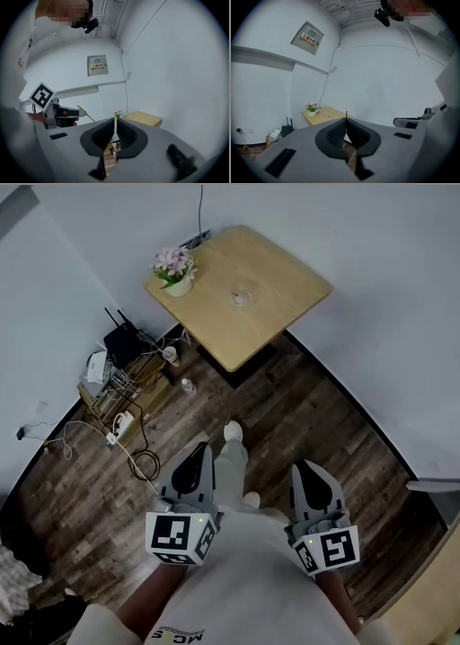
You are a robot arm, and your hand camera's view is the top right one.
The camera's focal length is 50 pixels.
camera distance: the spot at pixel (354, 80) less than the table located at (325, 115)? no
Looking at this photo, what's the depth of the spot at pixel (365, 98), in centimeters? 87.1 cm
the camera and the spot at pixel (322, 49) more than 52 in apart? no
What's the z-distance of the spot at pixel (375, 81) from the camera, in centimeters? 81.4 cm
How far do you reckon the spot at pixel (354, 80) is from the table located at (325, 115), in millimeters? 773 mm
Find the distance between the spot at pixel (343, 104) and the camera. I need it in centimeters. 105.7 cm
